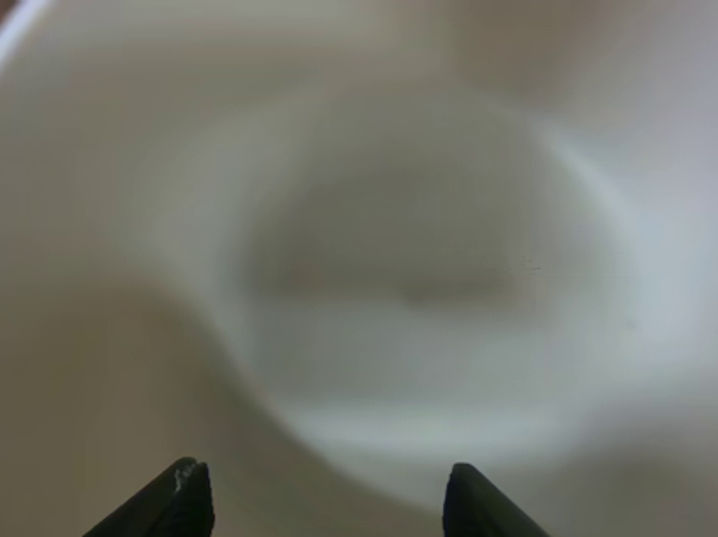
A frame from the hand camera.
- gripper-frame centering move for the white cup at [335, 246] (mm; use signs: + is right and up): [3, 28]
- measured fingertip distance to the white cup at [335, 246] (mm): 62
